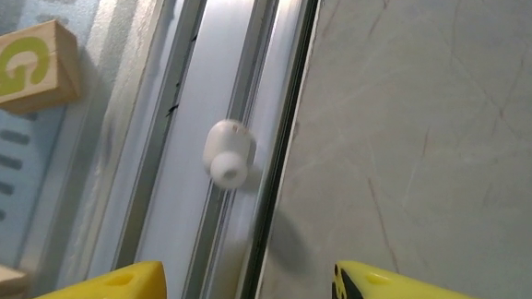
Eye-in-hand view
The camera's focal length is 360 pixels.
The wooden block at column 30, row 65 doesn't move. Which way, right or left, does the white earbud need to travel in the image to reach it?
Left
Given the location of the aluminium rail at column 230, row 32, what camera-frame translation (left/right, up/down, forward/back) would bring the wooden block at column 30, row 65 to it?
3.0 inches to the right, 0.5 inches up, 0.1 inches forward
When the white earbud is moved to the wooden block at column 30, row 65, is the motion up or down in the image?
Up
